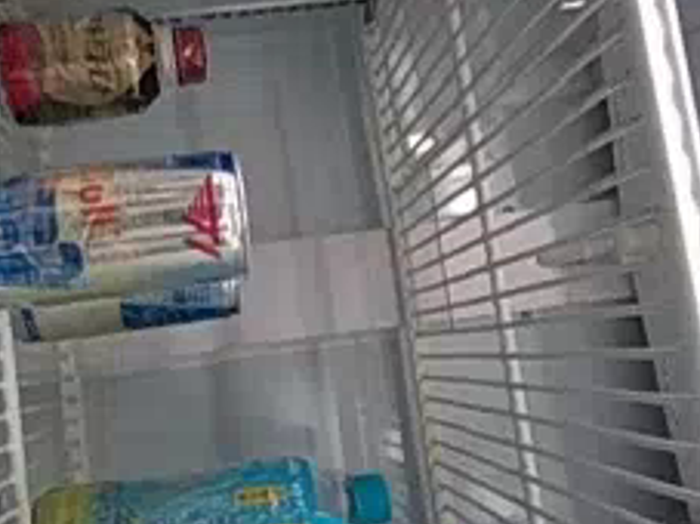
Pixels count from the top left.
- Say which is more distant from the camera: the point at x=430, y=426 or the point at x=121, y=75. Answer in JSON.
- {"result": "point at x=430, y=426"}
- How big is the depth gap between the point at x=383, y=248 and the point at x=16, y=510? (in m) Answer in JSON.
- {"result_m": 0.240}
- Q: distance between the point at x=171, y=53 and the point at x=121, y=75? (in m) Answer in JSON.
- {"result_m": 0.036}
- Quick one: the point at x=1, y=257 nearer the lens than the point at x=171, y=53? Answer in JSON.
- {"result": true}
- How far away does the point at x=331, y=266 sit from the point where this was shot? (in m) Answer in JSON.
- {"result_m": 0.558}
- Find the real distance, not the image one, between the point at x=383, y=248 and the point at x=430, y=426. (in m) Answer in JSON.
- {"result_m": 0.149}
